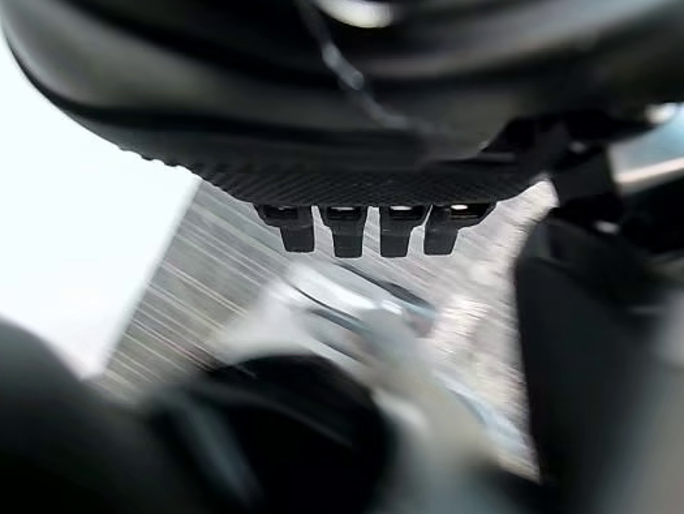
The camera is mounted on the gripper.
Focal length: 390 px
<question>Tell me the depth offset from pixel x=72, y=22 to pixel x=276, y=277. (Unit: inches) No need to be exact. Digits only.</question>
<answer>26</answer>
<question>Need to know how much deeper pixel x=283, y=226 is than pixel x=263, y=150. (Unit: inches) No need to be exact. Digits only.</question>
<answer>3</answer>
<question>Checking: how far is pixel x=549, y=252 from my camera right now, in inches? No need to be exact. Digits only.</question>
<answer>2</answer>
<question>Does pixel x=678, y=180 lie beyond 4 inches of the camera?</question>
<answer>no</answer>
